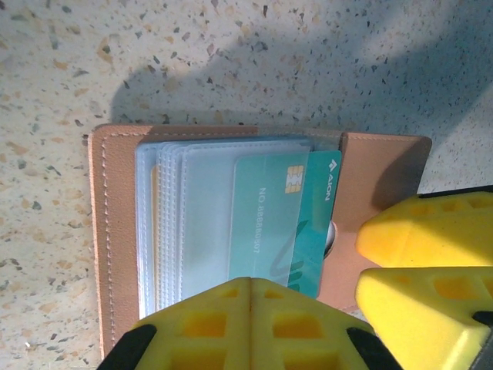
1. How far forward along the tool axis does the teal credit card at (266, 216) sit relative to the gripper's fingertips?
about 30 mm
